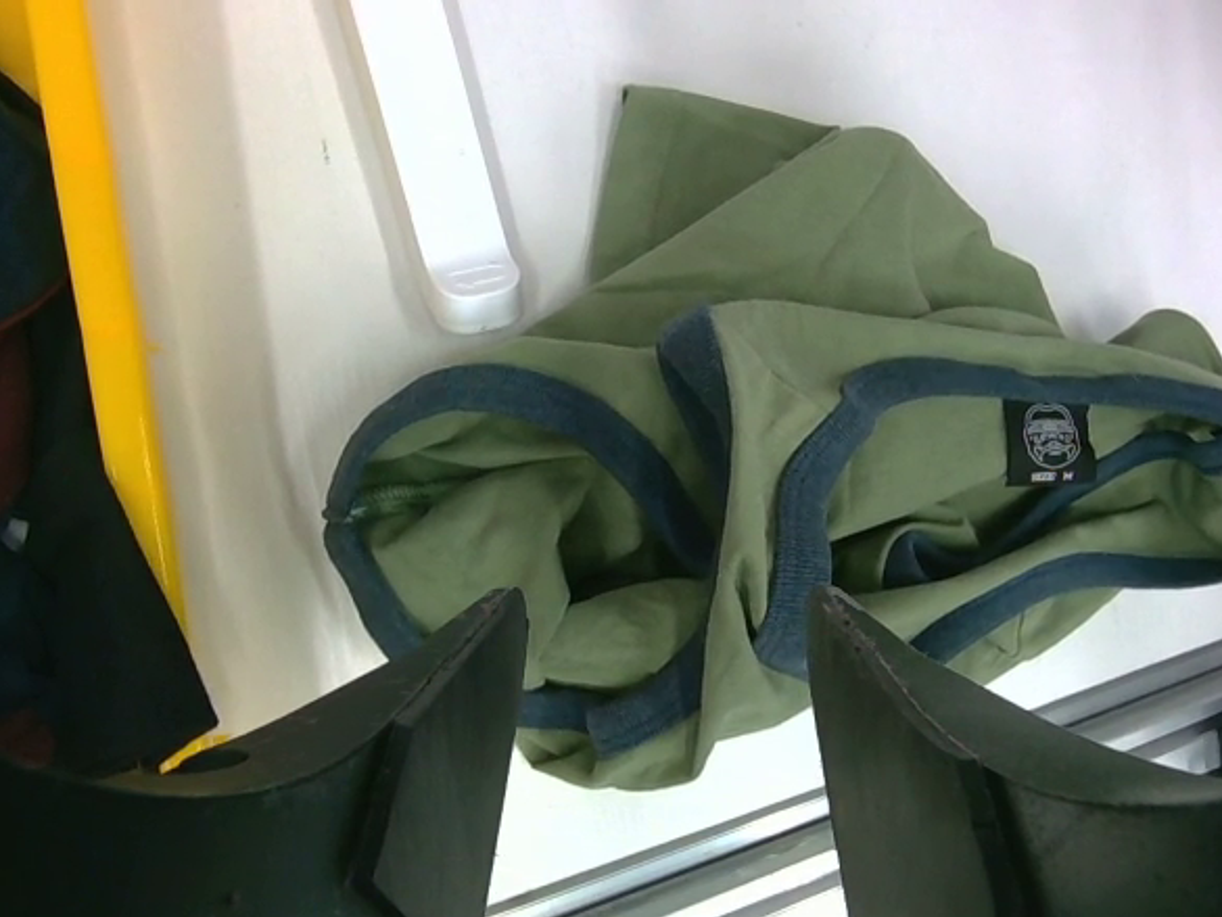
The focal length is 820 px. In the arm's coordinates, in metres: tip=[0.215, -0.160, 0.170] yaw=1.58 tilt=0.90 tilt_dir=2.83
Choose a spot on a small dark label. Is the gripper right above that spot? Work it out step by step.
Small dark label: pixel (1049, 450)
Where the gripper would land: (537, 553)
Error right in the picture ~ 0.192 m
Error up in the picture ~ 0.032 m
Picture right, in the arm's axes = (cos(yaw), sin(yaw)) = (cos(1.58), sin(1.58)) = (-0.009, 1.000)
Picture up, in the arm's axes = (-sin(yaw), cos(yaw)) = (-1.000, -0.009)
Move = error right * picture right + error up * picture up = 0.192 * (-0.009, 1.000) + 0.032 * (-1.000, -0.009) = (-0.034, 0.192) m
Target = tip + move = (0.215, -0.160) + (-0.034, 0.192) = (0.181, 0.032) m
Distance to move = sqrt((-0.034)**2 + 0.192**2) = 0.195 m
Lined up (within 0.02 m)? 0.195 >= 0.02, so no
